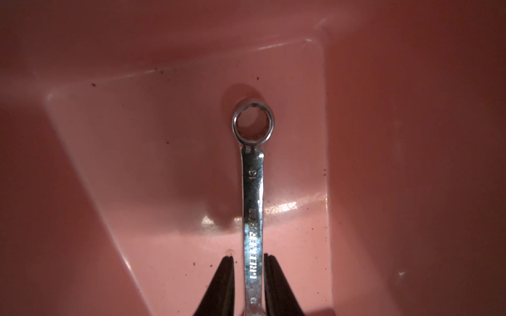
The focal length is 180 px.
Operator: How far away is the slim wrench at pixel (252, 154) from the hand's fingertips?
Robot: 5.5 centimetres
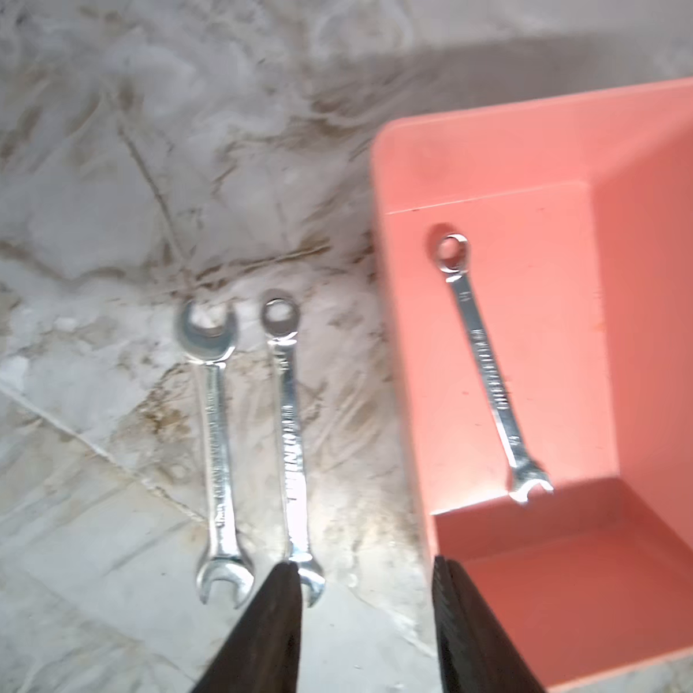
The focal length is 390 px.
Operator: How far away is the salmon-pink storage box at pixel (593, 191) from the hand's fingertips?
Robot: 24.0 centimetres
